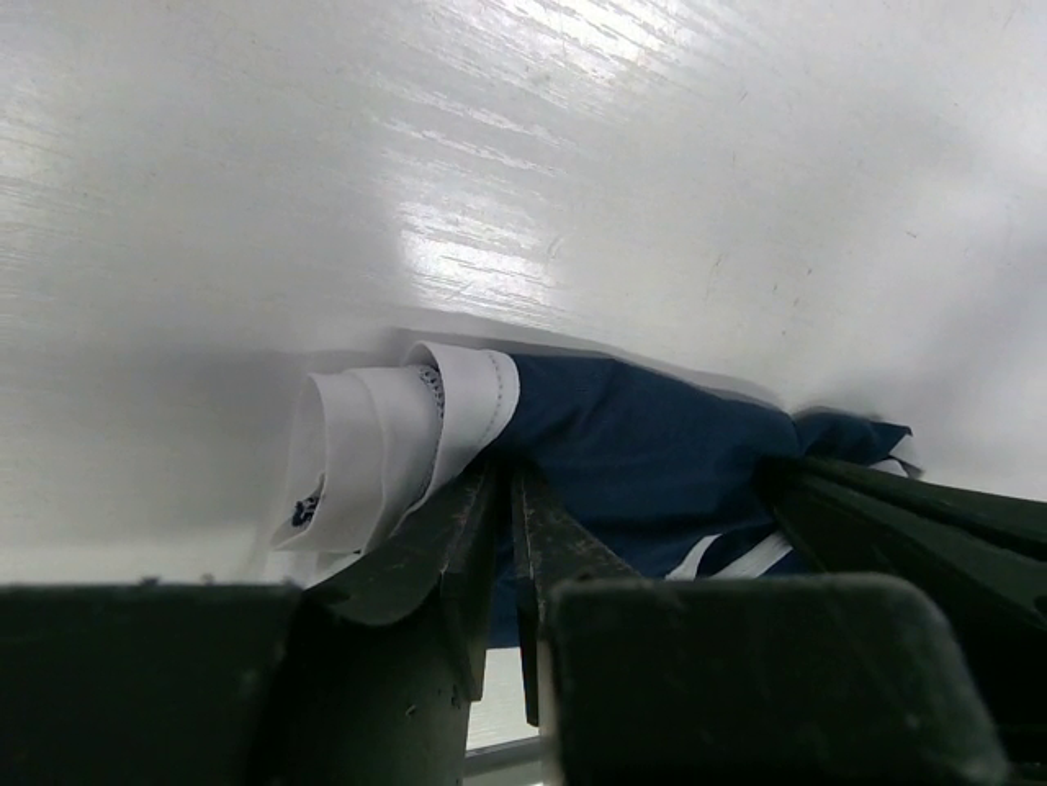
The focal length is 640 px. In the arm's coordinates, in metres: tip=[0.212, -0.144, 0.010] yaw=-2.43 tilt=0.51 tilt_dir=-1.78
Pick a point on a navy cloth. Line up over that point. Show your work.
Navy cloth: at (648, 457)
Going straight down, the gripper lands at: (503, 471)
Gap right in the picture ≈ 0.038 m
Gap up in the picture ≈ -0.006 m (measured parallel to the ground, though from here the point appears above the landing spot)
Picture right, in the arm's axes = (cos(yaw), sin(yaw)) = (cos(-2.43), sin(-2.43)) = (-0.757, -0.653)
Picture up, in the arm's axes = (-sin(yaw), cos(yaw)) = (0.653, -0.757)
Move = gap right × picture right + gap up × picture up = 0.038 × (-0.757, -0.653) + (-0.006) × (0.653, -0.757) = (-0.033, -0.020) m
Goal = tip + move = (0.212, -0.144) + (-0.033, -0.020) = (0.179, -0.164) m
Length of the move = √((-0.033)² + (-0.020)²) = 0.039 m
Lined up to begin with (within 0.02 m)? 0.039 ≥ 0.02, so no
